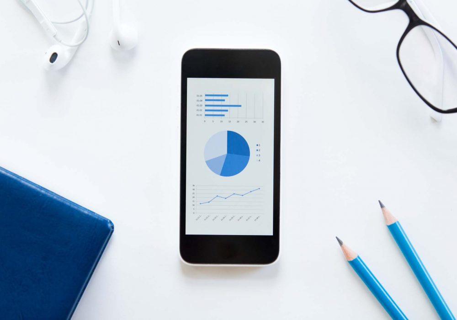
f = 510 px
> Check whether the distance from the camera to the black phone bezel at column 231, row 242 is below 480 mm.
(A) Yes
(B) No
A
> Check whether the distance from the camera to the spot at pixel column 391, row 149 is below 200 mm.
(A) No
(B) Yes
A
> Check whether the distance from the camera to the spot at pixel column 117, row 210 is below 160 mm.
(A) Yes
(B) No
B
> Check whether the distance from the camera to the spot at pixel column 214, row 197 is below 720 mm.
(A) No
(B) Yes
B
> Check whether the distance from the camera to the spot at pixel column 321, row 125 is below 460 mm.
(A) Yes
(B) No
A
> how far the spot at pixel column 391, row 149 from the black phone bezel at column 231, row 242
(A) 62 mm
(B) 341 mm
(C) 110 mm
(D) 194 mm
C
